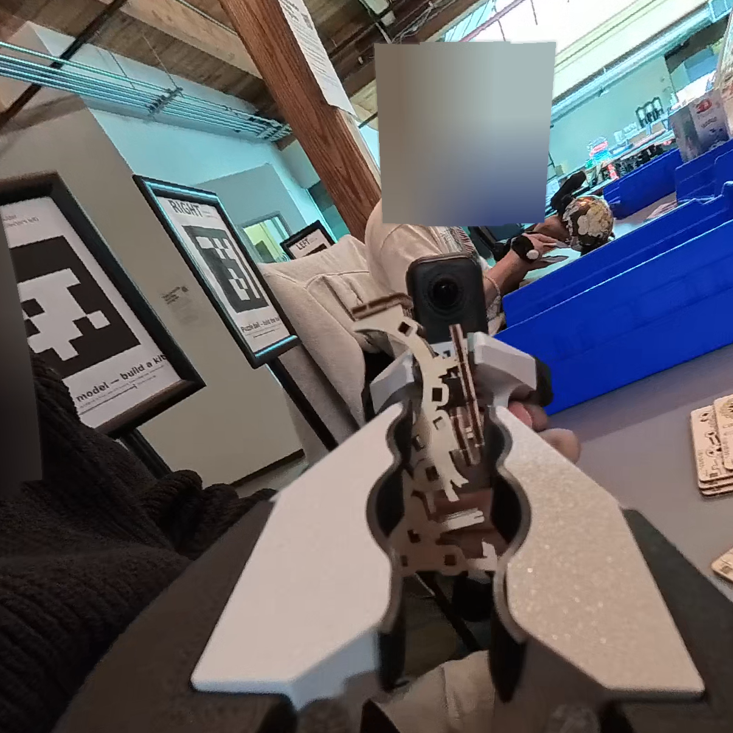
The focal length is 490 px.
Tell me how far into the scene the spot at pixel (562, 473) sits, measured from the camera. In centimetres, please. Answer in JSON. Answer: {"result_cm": 9.4}
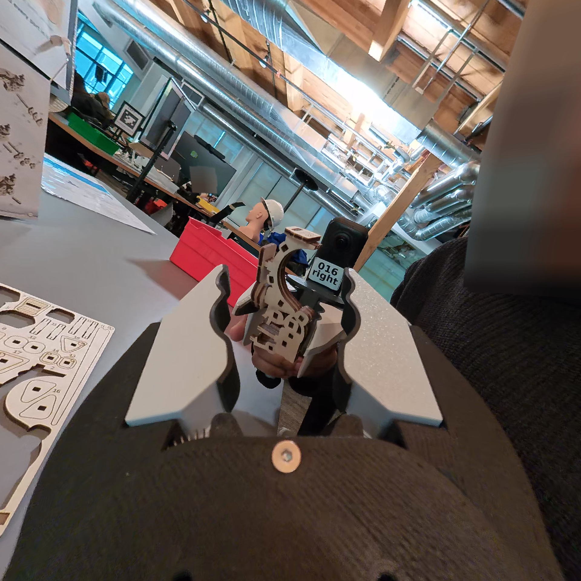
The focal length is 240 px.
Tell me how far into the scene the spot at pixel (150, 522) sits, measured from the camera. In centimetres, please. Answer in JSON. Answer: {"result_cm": 4.2}
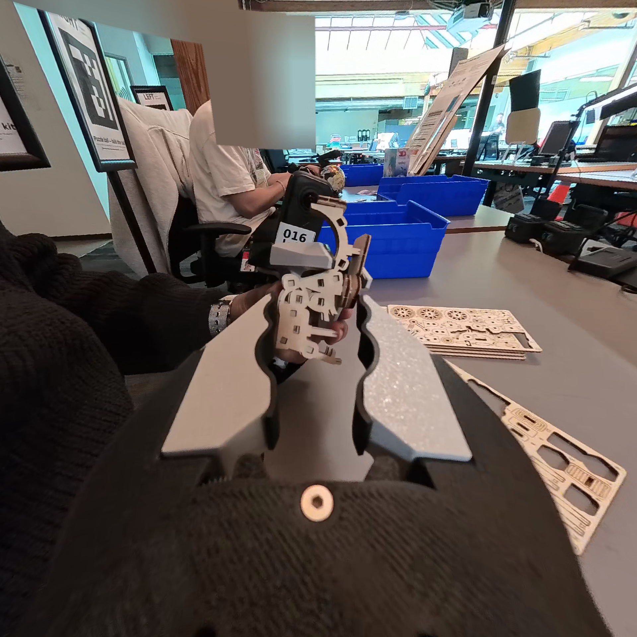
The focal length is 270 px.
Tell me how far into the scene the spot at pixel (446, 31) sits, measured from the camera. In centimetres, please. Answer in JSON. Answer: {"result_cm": 479.8}
